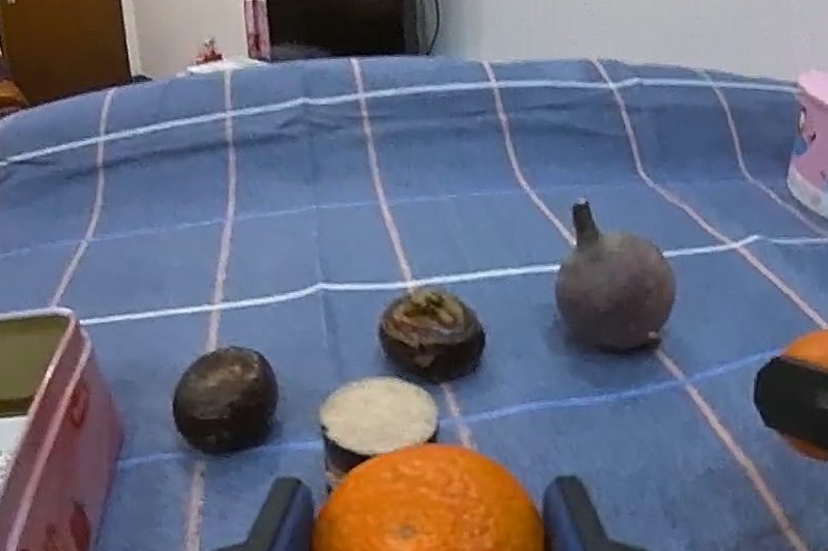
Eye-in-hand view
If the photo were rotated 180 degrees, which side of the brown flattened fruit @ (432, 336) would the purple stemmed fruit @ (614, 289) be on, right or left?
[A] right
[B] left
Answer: [B] left
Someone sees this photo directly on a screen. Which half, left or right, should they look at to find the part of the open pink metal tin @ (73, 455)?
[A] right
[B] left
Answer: [B] left
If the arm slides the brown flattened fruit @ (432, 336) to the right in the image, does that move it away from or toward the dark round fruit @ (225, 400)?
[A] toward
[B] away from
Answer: [B] away from
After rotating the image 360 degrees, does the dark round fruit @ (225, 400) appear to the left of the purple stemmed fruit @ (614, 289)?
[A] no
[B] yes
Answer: [B] yes
